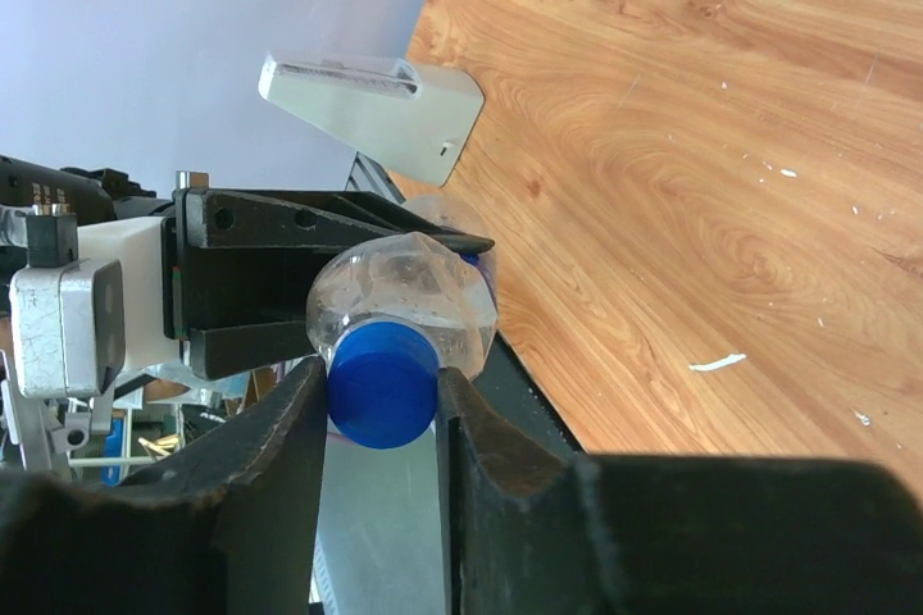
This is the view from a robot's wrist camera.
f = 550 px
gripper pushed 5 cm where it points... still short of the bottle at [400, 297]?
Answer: no
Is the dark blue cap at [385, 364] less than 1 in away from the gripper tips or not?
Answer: yes
